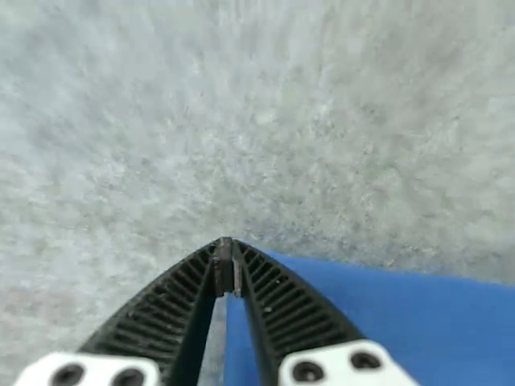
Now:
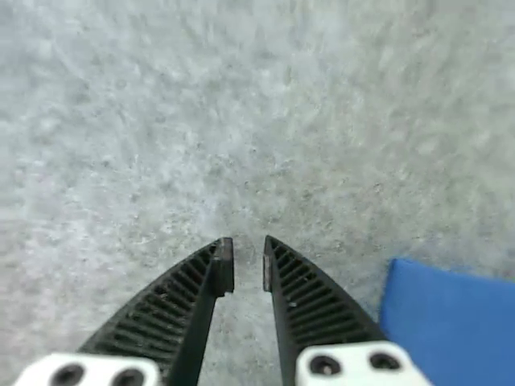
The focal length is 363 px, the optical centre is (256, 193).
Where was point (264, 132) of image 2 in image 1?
[96, 94]
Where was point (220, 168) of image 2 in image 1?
[48, 130]
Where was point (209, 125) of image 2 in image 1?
[36, 85]
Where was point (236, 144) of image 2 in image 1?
[66, 105]
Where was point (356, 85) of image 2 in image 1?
[193, 53]
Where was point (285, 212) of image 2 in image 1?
[122, 179]
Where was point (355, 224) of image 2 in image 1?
[198, 193]
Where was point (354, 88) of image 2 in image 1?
[190, 55]
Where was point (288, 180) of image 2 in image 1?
[125, 145]
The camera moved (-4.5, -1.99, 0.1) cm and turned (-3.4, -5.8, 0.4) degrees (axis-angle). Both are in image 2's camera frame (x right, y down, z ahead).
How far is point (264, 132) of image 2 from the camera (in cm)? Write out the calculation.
In image 1: (96, 94)
Lens distortion: small
Without the rotation = (96, 94) rotated by (3.4, 5.8, -0.4) degrees = (135, 76)
Parallax in x = 135 - 264 = -129 px
Pixels from centre = 135 - 256 = -121 px
Depth = (focal length * move right - pixels from centre * move ahead) / parallax = (363 * (-4.5) - (-121) * 0.1) / (-129) = (-1633.5 - (-12.1)) / (-129) = -1621.4 / (-129) = 12.6 cm
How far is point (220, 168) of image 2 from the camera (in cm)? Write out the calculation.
In image 1: (48, 130)
Lens distortion: small
Without the rotation = (48, 130) rotated by (3.4, 5.8, -0.4) degrees = (92, 113)
Parallax in x = 92 - 220 = -128 px
Pixels from centre = 92 - 256 = -164 px
Depth = (focal length * move right - pixels from centre * move ahead) / parallax = (363 * (-4.5) - (-164) * 0.1) / (-128) = (-1633.5 - (-16.4)) / (-128) = -1617.1 / (-128) = 12.6 cm
